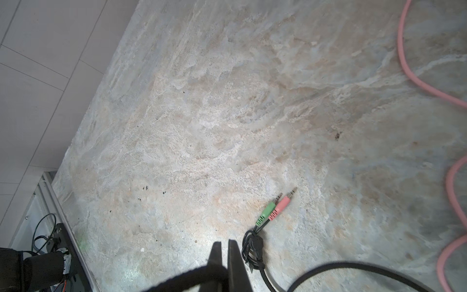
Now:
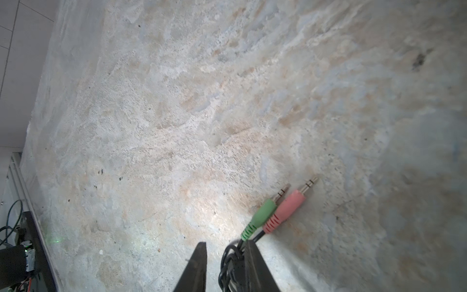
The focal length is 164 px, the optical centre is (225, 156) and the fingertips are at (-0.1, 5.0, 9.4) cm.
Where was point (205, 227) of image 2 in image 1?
[231, 221]
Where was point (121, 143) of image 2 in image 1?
[165, 168]
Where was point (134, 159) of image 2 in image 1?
[177, 179]
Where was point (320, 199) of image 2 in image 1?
[298, 201]
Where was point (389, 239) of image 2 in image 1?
[330, 219]
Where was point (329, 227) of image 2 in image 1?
[303, 215]
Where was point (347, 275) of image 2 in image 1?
[312, 240]
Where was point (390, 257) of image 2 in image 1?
[331, 227]
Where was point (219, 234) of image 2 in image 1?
[241, 225]
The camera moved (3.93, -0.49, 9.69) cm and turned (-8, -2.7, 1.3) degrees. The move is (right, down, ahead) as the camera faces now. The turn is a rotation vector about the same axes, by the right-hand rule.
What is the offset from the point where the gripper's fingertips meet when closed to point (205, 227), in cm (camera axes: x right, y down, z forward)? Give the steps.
Same point in image 1: (231, 221)
Lens distortion: small
With the camera's turn undone = (231, 221) rotated by (8, 2.7, -1.3) degrees = (240, 196)
Disparity in x = 240 − 205 = 35 px
Pixels from centre = 240 − 225 = 15 px
Depth = (focal length × move right − pixels from centre × move ahead) ÷ disparity = (164 × 3.93 − 15 × 9.69) ÷ 35 = (644.52 − 145.35) ÷ 35 = 499.17 ÷ 35 = 14.3 cm
Right of the camera ≈ -1.7 cm
Down from the camera ≈ 5.7 cm
From the fingertips = (right, down, depth) − fingertips = (-1.7, 5.7, 14.3) − (-0.1, 5.0, 9.4) = (-1.6, 0.7, 4.9) cm
Would closing now pinch that exact spot? no
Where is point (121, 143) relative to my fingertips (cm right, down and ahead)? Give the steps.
Same point in image 1: (165, 168)
Lens distortion: small
With the camera's turn undone = (165, 168) rotated by (8, 2.7, -1.3) degrees = (174, 146)
Disparity in x = 174 − 121 = 53 px
Pixels from centre = 174 − 225 = -51 px
Depth = (focal length × move right − pixels from centre × move ahead) ÷ disparity = (164 × 3.93 − (-51) × 9.69) ÷ 53 = (644.52 − (-494.19)) ÷ 53 = 1138.71 ÷ 53 = 21.5 cm
Right of the camera = (x − centre x) × depth ÷ focal length = (121 − 225) × 21.5 ÷ 164 = -13.6 cm
Down from the camera = (y − centre y) × depth ÷ focal length = (143 − 156) × 21.5 ÷ 164 = -1.7 cm
From the fingertips = (right, down, depth) − fingertips = (-13.6, -1.7, 21.5) − (-0.1, 5.0, 9.4) = (-13.5, -6.7, 12.1) cm
Would closing now pinch that exact spot? no
